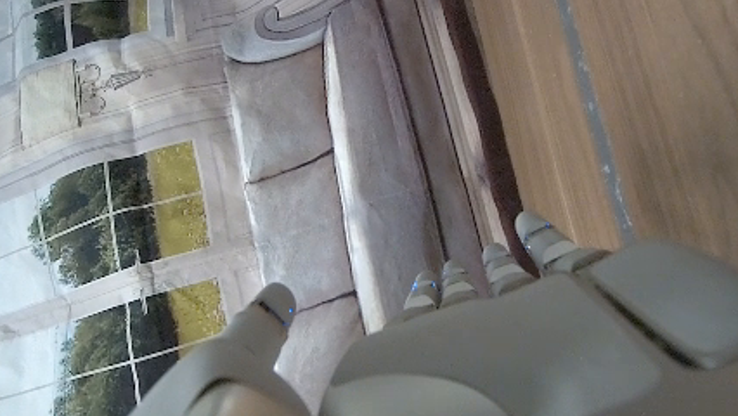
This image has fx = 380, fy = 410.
Which is farther away in this picture, the surface at (326, 363) or the surface at (602, 141)? Tell me briefly.
Answer: Looks like the surface at (326, 363).
Which is farther away in this picture, the surface at (191, 40) or the surface at (475, 21)? Tell me briefly.
Answer: Looks like the surface at (191, 40).
Where along the depth axis is the surface at (137, 18), counting from the camera? A rough figure will do. Tell me briefly.
Answer: I'd estimate 650mm.
